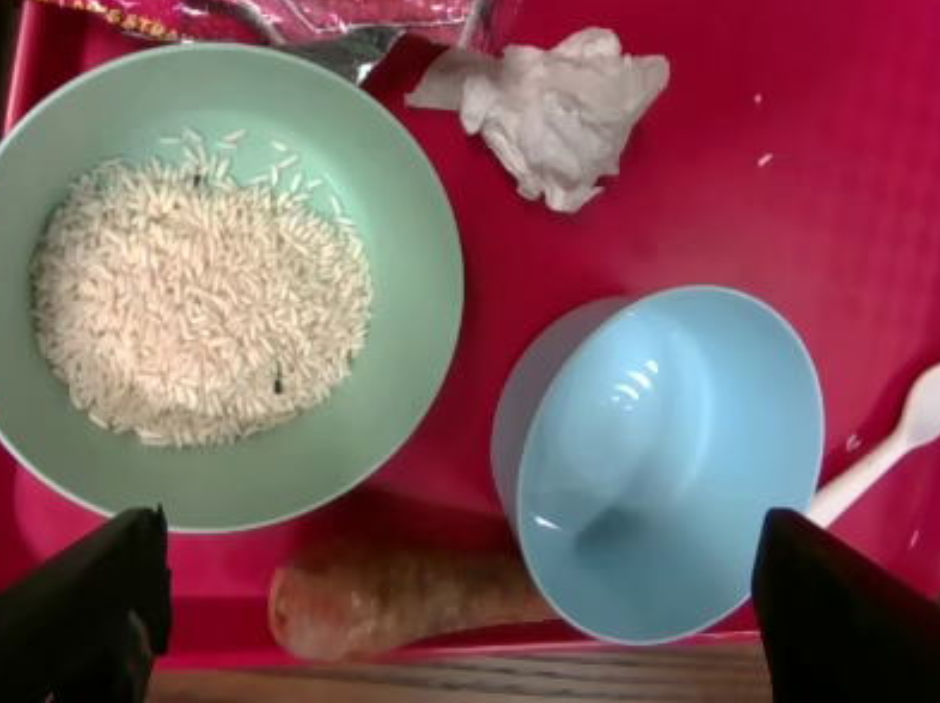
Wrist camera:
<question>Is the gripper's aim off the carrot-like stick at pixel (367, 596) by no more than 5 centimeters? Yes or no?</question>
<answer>no</answer>
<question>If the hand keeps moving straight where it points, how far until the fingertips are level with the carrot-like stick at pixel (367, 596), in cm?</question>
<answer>I'd say 8.9 centimeters.</answer>
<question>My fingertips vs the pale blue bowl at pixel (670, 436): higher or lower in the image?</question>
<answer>The fingertips are lower in the image.</answer>
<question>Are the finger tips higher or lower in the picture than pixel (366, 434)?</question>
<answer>In the picture, the finger tips appear lower than pixel (366, 434).</answer>
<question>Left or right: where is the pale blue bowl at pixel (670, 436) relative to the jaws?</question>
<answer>From what I can see, right.</answer>
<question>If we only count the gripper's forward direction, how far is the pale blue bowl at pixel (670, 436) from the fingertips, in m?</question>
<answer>The pale blue bowl at pixel (670, 436) is 0.170 meters ahead.</answer>
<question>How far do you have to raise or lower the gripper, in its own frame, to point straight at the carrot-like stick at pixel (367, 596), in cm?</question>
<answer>The gripper's vertical error to the carrot-like stick at pixel (367, 596), expressed in its own frame, is 10.9 centimeters down.</answer>
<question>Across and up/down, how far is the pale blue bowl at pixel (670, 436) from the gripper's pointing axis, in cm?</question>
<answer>To center the pale blue bowl at pixel (670, 436) on the tool axis, the gripper moves 7.8 centimeters right and 11.5 centimeters down.</answer>
